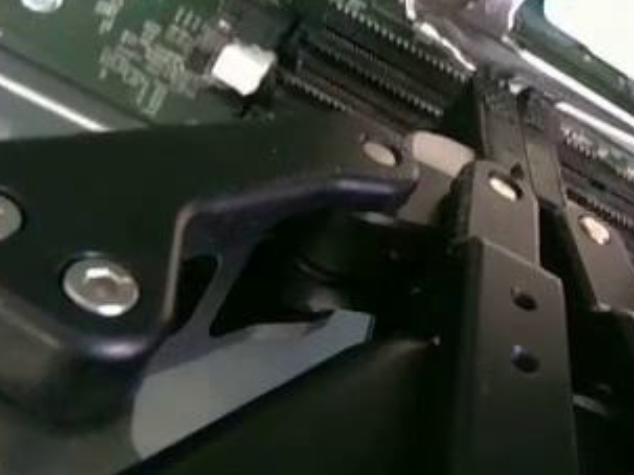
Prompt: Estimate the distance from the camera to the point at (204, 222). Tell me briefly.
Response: About 89 mm from the camera.

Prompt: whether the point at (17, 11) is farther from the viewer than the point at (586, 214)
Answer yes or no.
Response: yes

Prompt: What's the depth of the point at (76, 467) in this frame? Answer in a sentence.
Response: The camera is 71 mm from the point at (76, 467).

